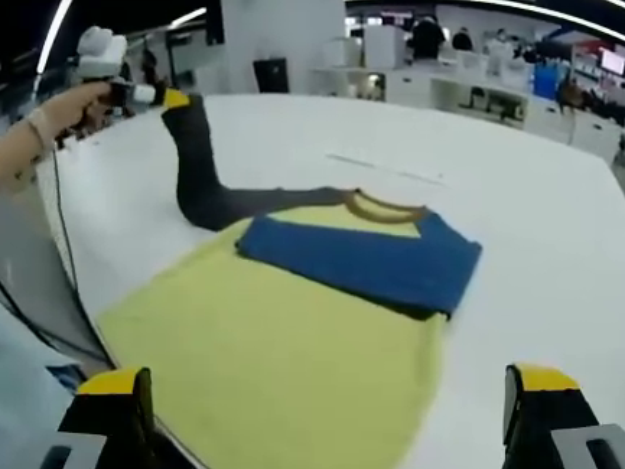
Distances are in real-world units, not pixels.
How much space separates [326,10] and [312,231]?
11.253 feet

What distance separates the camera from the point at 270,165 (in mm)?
664

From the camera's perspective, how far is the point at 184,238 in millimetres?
457

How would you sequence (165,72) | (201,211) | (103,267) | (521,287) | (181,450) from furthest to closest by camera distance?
(165,72) > (201,211) > (103,267) > (521,287) > (181,450)

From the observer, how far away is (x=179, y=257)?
16.46 inches

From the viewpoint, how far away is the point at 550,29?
3.562 meters

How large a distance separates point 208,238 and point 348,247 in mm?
214

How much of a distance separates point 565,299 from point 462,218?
0.682ft

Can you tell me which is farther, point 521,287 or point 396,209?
point 396,209

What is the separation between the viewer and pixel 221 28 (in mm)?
2993

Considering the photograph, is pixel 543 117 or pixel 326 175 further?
pixel 543 117

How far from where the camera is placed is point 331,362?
265 mm

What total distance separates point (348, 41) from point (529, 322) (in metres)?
2.813

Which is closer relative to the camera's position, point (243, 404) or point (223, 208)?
point (243, 404)

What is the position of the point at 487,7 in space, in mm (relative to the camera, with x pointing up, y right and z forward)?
(4676, 3485, 4192)

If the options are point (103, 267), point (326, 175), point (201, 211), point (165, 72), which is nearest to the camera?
point (103, 267)

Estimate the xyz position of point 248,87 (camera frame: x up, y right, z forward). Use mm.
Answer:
(1180, -520, 2225)

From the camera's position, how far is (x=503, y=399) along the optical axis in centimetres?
20.5

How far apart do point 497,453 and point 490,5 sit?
7.127m

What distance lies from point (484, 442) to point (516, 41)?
6925 mm

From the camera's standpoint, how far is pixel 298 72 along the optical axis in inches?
111.76

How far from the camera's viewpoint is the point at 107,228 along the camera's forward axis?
19.98 inches

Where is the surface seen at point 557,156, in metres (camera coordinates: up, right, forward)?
(0.232, 0.710, 0.659)
